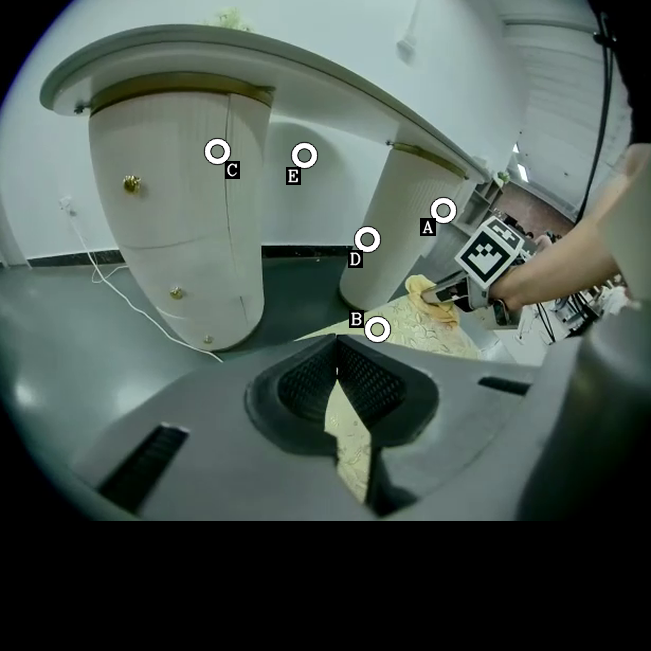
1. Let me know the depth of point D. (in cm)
62.8 centimetres
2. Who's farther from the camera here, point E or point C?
Point E
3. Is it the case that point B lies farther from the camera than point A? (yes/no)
No
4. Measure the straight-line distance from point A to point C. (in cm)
62.6 centimetres
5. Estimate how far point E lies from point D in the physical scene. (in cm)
47.7 centimetres
